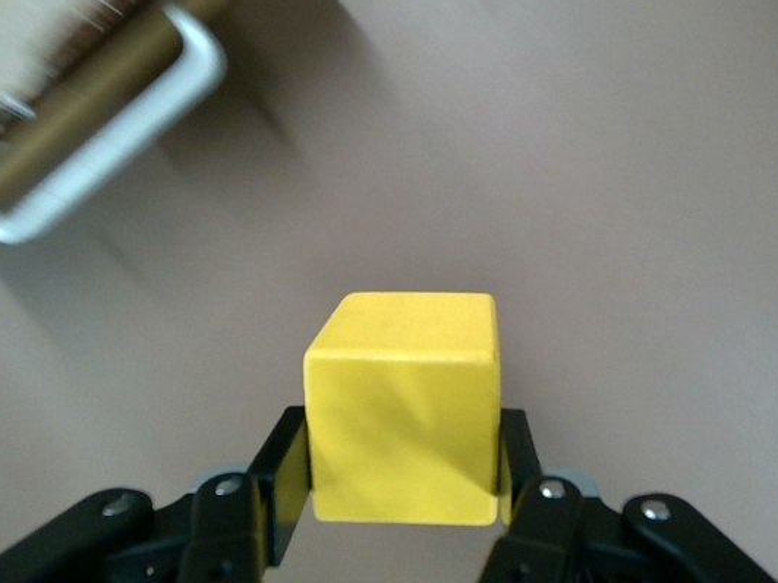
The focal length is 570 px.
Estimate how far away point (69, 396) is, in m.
0.468
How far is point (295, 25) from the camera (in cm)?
41.5
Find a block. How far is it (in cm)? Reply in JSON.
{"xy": [403, 406], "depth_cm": 13.8}
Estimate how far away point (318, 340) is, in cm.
14.4
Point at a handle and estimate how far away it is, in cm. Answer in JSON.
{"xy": [112, 150], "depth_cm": 29.6}
